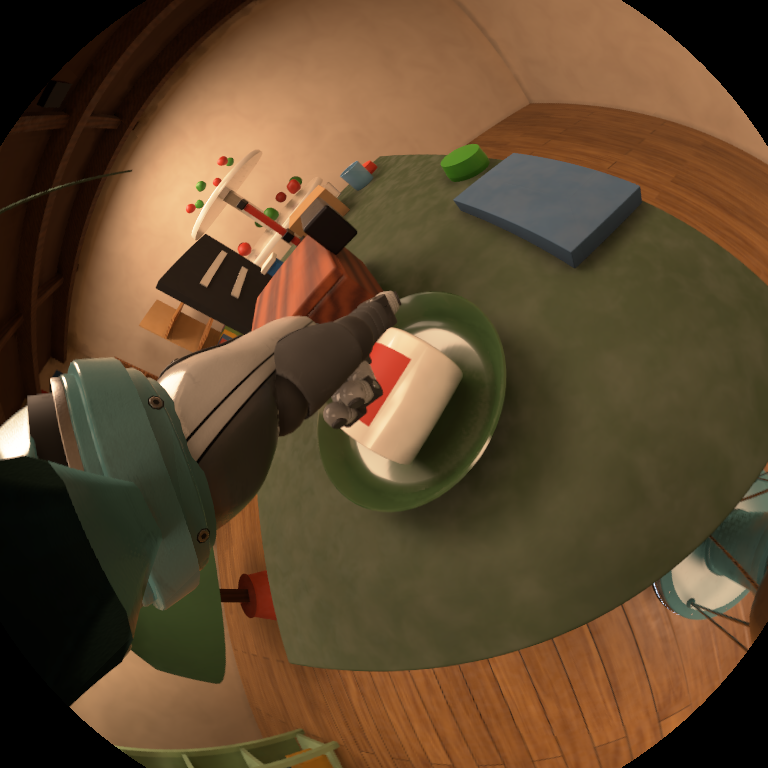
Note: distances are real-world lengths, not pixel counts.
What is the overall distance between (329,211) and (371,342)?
30.7 cm

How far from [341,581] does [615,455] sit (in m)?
0.363

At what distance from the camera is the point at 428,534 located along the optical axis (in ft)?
0.862

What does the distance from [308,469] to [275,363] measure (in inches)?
15.85

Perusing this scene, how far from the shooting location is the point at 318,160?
6.655ft

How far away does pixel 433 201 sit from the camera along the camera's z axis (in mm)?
511

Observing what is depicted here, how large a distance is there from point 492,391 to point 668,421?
0.599 feet

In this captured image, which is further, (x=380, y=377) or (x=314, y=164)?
(x=314, y=164)

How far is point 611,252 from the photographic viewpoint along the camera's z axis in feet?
0.720

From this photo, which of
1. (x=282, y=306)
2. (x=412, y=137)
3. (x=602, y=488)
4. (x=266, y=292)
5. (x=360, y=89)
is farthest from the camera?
(x=412, y=137)

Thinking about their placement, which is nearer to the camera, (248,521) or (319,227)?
(319,227)

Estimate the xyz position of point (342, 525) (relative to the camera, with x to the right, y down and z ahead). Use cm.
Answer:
(-5.9, 20.0, 34.6)

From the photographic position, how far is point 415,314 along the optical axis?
0.351 metres

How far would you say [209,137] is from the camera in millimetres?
1439

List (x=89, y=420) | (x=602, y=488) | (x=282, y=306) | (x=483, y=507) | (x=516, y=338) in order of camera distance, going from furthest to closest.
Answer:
(x=282, y=306) > (x=516, y=338) > (x=483, y=507) > (x=602, y=488) > (x=89, y=420)

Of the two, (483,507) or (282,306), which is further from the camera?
(282,306)

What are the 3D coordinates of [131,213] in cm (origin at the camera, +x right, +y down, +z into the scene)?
(-268.2, -181.1, 156.7)

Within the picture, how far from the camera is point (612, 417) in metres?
0.184

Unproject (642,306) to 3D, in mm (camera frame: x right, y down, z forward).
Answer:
(269, -81, 183)

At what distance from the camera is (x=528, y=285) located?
291 mm

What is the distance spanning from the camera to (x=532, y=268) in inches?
11.56

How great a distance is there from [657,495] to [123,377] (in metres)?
0.310

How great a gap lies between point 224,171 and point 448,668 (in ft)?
12.982
